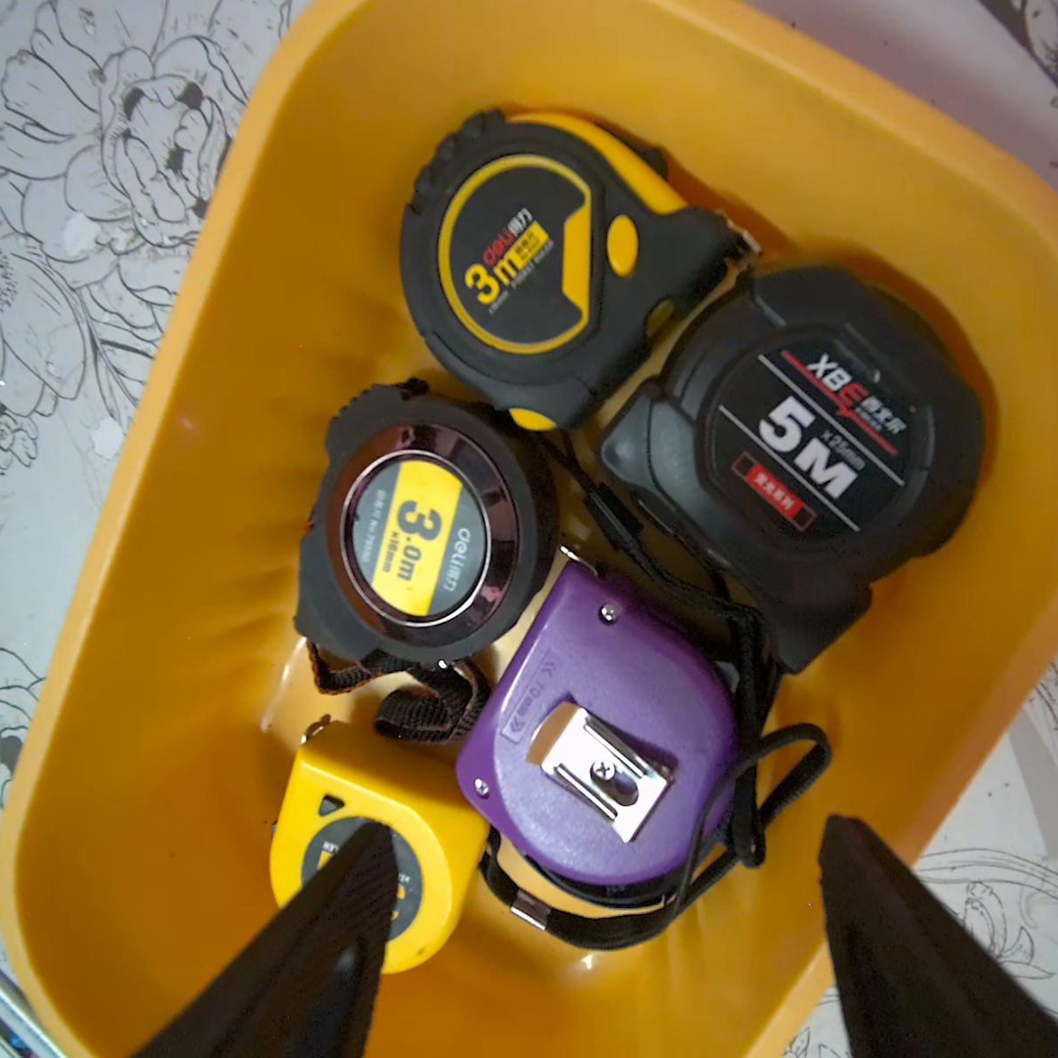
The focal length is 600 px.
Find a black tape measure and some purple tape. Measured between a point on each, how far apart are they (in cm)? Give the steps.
Black tape measure: at (812, 439), depth ≈ 12.1 cm
Purple tape: at (592, 733), depth ≈ 14.2 cm
Gap in the image plane ≈ 7.7 cm
Depth gap = 14.2 - 12.1 = 2.1 cm
Total distance = √(gap in the image plane² + depth gap²) = √(7.7² + 2.1²) = 8.0 cm
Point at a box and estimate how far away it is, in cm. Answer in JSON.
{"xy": [162, 641], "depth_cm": 14.4}
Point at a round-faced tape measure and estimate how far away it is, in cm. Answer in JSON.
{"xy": [418, 541], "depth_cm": 13.7}
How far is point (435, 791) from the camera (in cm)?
16.3
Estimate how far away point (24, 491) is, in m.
0.194
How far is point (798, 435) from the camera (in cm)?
12.1
